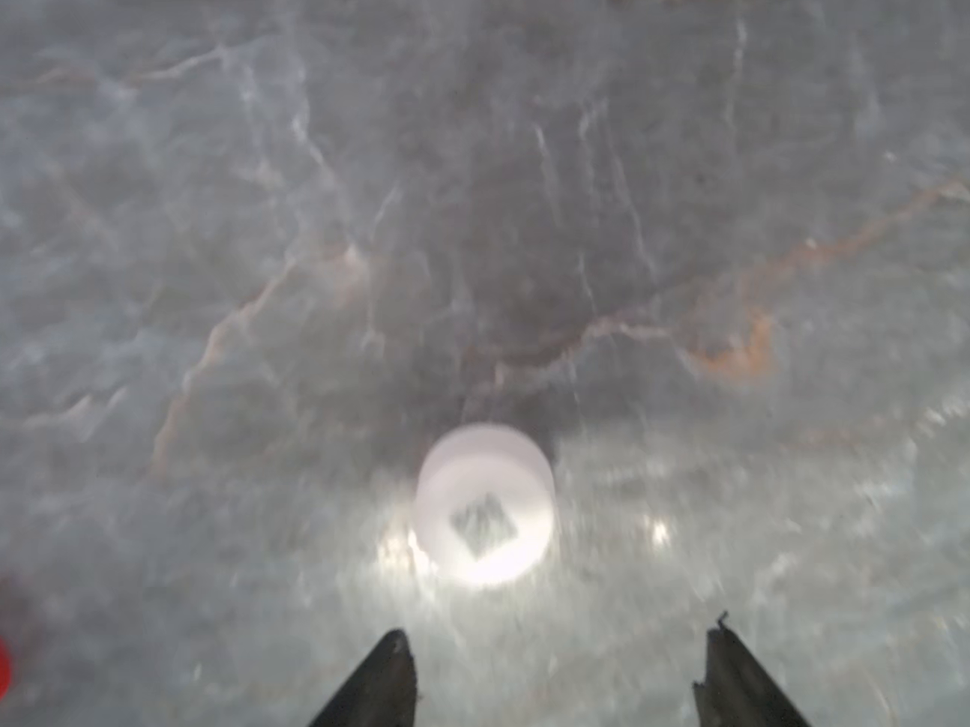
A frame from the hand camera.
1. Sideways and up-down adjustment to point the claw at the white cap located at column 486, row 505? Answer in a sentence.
1.4 cm to the left and 2.3 cm up should do it.
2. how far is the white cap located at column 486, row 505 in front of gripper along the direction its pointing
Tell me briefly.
1.5 cm along the approach axis.
